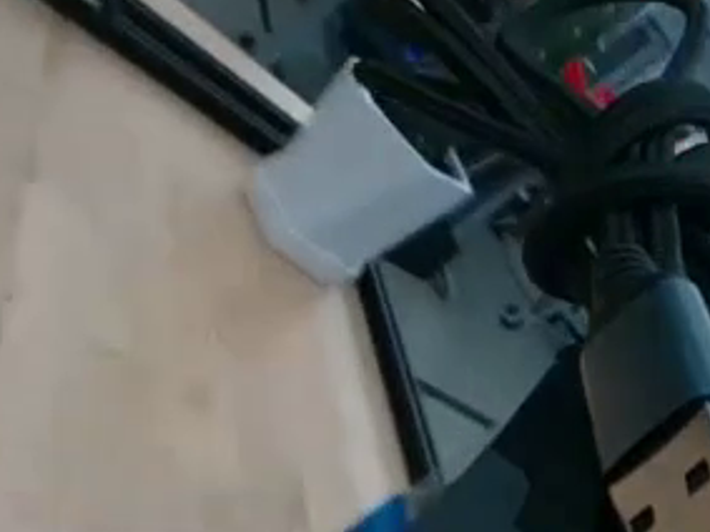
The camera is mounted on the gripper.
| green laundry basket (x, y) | Not visible. |
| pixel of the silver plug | x=671, y=485 |
